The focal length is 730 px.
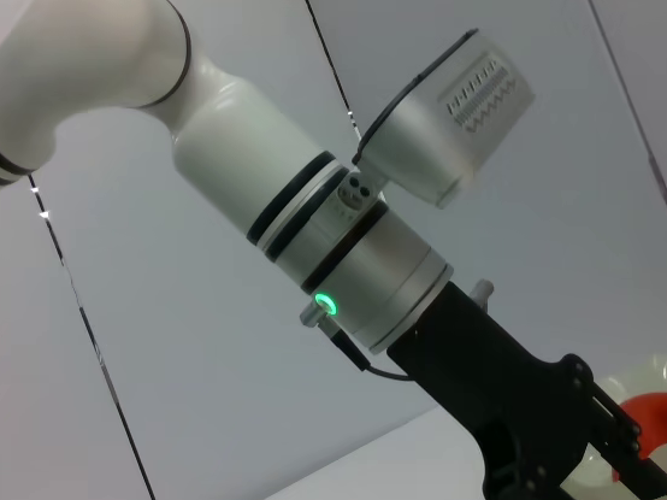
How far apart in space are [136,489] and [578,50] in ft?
2.10

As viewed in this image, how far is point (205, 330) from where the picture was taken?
862mm

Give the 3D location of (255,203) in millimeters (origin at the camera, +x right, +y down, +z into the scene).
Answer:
(-36, -22, 338)

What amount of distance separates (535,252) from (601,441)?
424 mm

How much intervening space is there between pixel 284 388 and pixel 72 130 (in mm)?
392

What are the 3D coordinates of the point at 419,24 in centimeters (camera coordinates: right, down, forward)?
(9.3, -24.5, 79.7)

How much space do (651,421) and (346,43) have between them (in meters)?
0.62

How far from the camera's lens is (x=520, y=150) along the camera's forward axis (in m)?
0.73

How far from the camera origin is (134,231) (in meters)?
0.85

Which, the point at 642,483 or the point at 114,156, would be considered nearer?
the point at 642,483

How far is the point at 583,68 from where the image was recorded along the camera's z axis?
2.090 ft

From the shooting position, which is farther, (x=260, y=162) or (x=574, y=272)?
(x=574, y=272)

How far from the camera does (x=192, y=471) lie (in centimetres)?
83.5

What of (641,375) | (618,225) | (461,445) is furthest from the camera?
(461,445)

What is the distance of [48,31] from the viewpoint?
31.5 cm

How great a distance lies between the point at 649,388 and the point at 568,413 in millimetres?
280

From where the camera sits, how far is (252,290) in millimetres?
886

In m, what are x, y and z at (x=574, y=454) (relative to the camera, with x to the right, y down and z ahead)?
(0.107, 0.091, 0.326)

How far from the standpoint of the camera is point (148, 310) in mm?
845

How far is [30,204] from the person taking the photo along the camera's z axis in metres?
0.82

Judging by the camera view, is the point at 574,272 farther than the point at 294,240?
Yes

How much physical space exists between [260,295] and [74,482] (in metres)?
0.29

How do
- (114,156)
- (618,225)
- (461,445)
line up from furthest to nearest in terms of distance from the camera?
(114,156) > (461,445) > (618,225)
